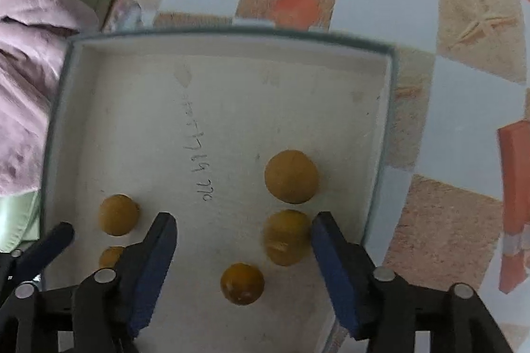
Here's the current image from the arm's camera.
The tray near column 136, row 97 stays put; to reach it, must the brown fruit near column 290, row 176 move farther from the camera or closer to it?
Answer:
farther
Is the tray near column 136, row 97 located up or down from the brown fruit near column 290, row 176, as seen in the picture?
Answer:
up
In the photo, is the brown fruit near column 290, row 176 further right or further left than the tray near column 136, row 97?
Answer:
right
Is the brown fruit near column 290, row 176 too wide relative to a 0.04 m gripper opening? Answer yes or no.
Answer:
no
